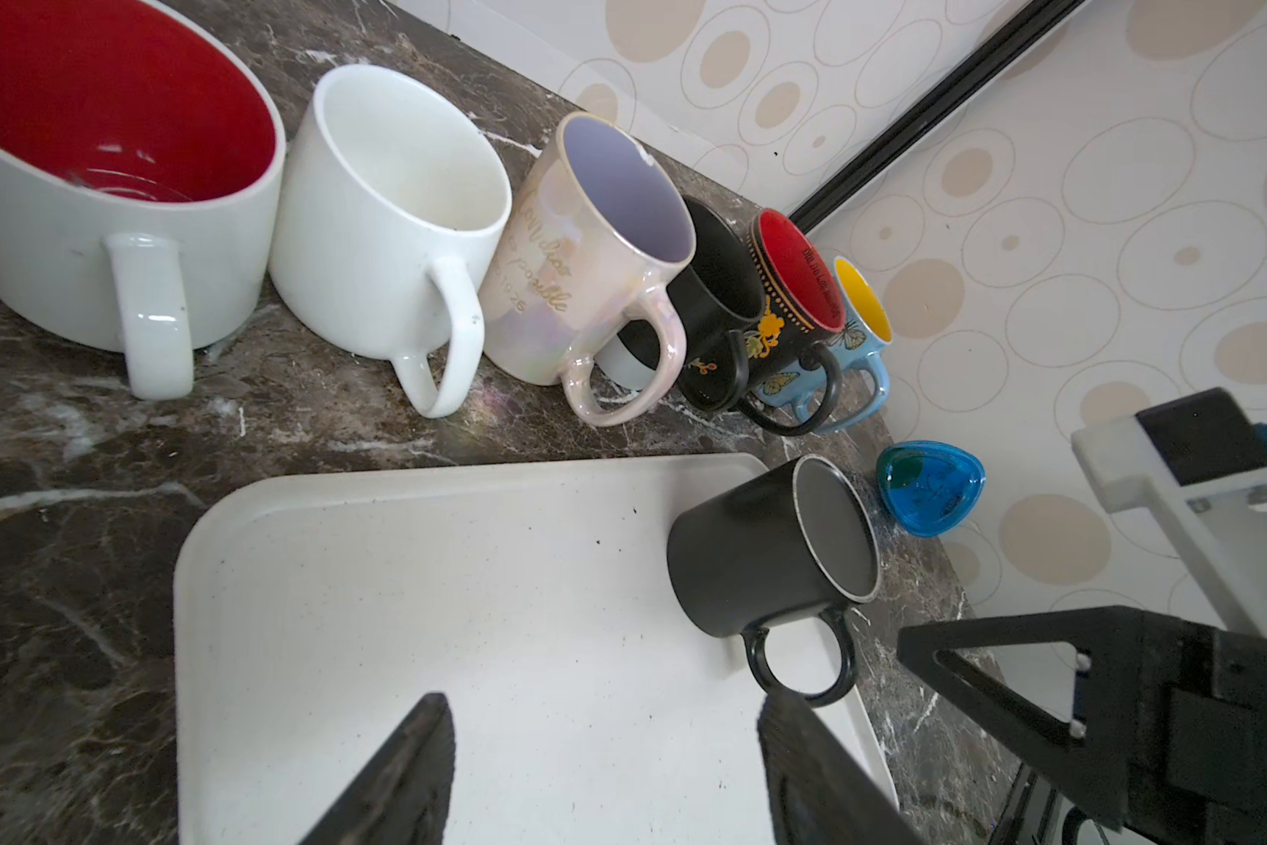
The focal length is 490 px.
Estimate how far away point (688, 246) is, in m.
0.26
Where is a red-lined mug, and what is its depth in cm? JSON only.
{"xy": [98, 130], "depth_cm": 19.1}
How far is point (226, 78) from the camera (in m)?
0.18
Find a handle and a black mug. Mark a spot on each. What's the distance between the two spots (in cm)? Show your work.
Handle: at (833, 614), depth ≈ 26.1 cm
Black mug: at (770, 553), depth ≈ 25.8 cm
Difference in the image plane ≈ 4.6 cm
Depth difference = 26.1 - 25.8 = 0.3 cm
Distance = √(difference in the image plane² + depth difference²) = √(4.6² + 0.3²) = 4.6 cm
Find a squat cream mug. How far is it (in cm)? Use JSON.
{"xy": [422, 167], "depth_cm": 23.8}
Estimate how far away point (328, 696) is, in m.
0.18
